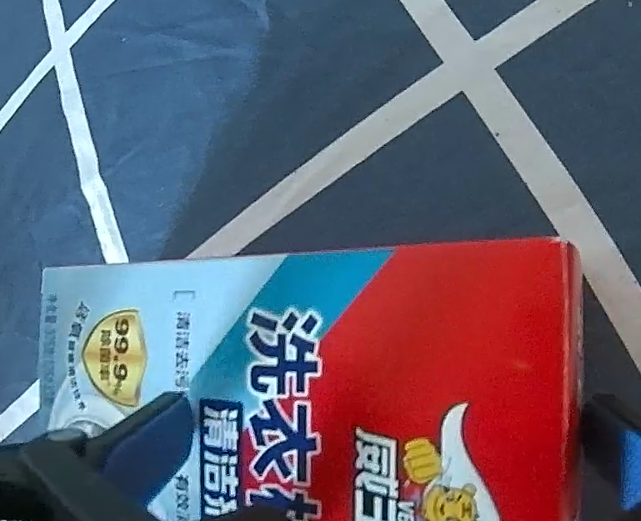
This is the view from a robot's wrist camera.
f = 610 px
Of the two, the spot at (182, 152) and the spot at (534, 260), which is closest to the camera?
spot at (534, 260)

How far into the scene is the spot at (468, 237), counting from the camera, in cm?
16

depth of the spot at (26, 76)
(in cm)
26

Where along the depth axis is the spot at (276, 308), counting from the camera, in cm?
14

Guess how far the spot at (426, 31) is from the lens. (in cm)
17

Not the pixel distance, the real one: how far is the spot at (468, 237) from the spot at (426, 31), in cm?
6

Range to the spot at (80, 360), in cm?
16

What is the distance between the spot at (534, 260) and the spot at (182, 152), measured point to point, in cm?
13

